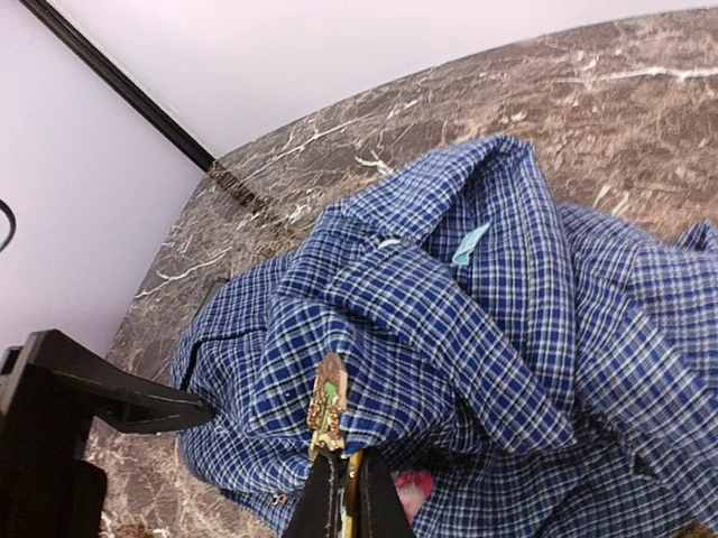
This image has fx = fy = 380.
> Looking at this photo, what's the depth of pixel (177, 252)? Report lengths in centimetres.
61.4 centimetres
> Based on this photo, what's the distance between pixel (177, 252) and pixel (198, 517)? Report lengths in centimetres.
45.3 centimetres
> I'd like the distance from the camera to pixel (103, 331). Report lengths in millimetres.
600 millimetres
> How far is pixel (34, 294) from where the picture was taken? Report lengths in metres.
0.507 metres
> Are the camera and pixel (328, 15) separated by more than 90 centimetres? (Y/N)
N
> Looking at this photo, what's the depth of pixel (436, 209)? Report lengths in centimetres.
17.6 centimetres
